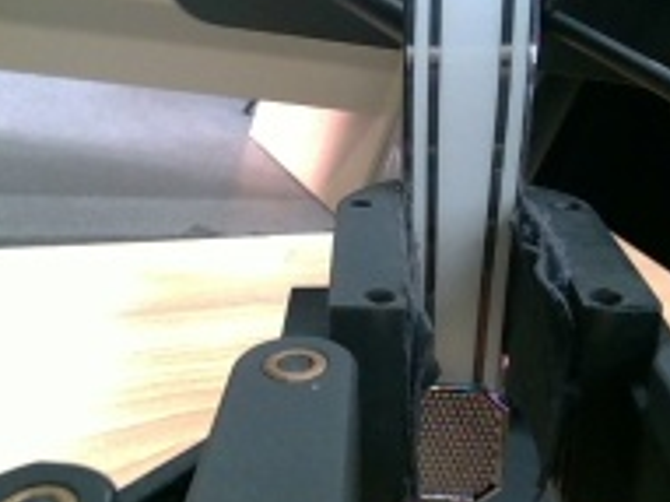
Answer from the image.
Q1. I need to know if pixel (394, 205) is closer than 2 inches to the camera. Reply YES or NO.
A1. NO

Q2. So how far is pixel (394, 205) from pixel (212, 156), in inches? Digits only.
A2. 84.4

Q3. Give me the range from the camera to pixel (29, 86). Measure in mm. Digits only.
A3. 2186

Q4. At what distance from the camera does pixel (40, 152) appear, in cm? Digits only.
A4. 186.8

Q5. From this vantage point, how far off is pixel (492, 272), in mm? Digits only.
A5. 99

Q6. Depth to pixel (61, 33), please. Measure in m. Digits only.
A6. 1.394

